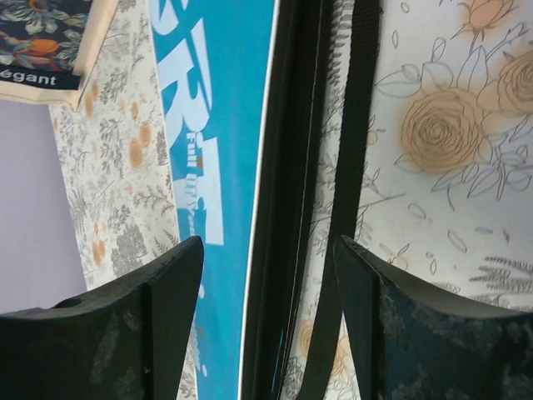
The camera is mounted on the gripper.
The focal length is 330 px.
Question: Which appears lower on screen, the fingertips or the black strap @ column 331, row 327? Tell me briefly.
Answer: In the photo, the black strap @ column 331, row 327 appears lower than the fingertips.

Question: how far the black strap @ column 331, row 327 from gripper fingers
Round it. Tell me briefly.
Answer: About 0.12 m straight-line.

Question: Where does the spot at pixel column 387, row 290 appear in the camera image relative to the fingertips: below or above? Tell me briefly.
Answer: The spot at pixel column 387, row 290 appears below the fingertips in the camera image.

